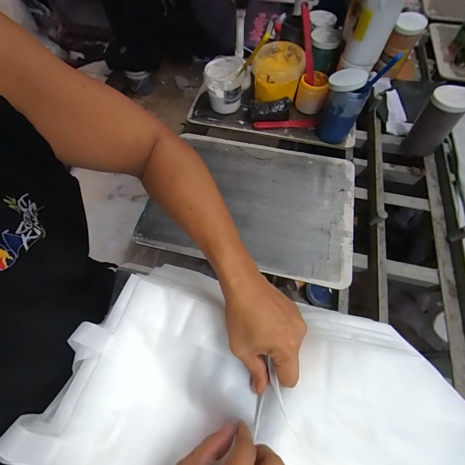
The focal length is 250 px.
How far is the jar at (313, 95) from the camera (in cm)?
81.4
